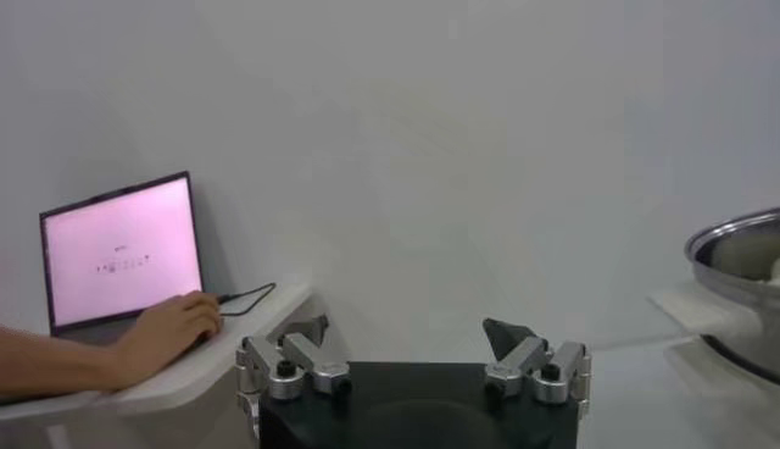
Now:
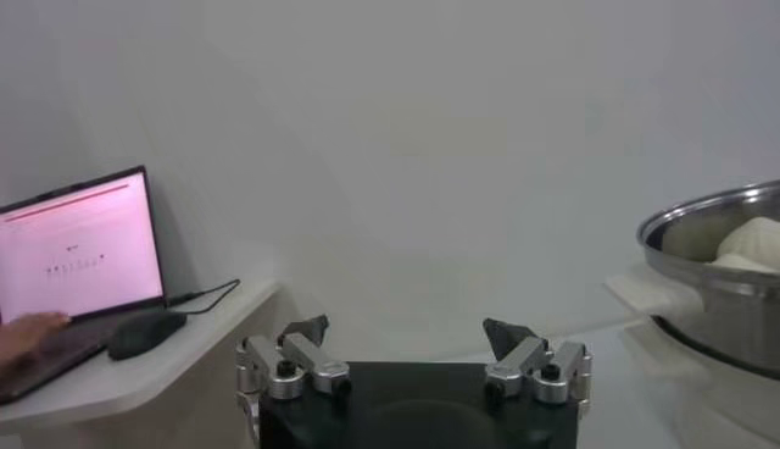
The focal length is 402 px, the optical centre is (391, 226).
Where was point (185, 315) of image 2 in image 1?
[223, 316]
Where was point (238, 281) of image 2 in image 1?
[274, 284]
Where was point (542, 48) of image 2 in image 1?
[583, 57]
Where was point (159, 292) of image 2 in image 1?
[199, 292]
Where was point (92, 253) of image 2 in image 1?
[137, 253]
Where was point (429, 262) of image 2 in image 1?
[463, 271]
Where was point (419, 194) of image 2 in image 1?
[455, 203]
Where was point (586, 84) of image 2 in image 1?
[629, 94]
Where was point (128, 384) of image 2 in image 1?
[175, 382]
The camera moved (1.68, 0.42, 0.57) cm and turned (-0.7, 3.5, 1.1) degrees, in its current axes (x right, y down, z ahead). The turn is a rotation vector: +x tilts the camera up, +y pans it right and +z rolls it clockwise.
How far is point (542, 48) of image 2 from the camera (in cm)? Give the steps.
Match in image 1: (583, 57)
Lens distortion: small
With the camera's turn undone = (583, 57) rotated by (0.7, -3.5, -1.1) degrees = (551, 52)
Disparity in x = 551 - 542 = 9 px, too small to triangulate
Depth ≈ 58.6 cm
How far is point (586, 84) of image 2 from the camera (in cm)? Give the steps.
Match in image 1: (629, 94)
Lens distortion: small
With the camera's turn undone = (629, 94) rotated by (0.7, -3.5, -1.1) degrees = (595, 89)
Disparity in x = 595 - 586 = 9 px, too small to triangulate
Depth ≈ 58.9 cm
